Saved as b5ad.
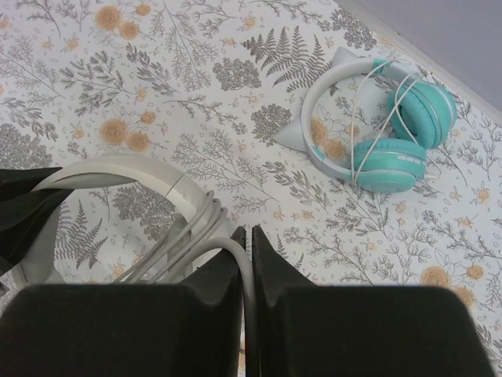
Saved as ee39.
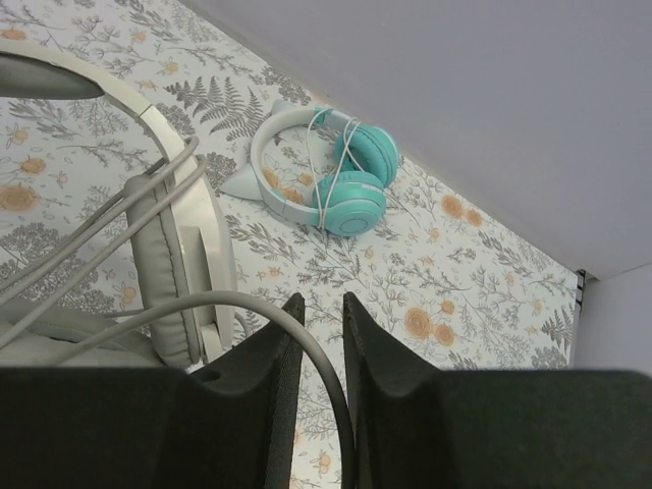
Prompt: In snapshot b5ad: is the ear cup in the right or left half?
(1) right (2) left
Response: (1) right

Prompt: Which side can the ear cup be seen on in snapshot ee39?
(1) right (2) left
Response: (2) left

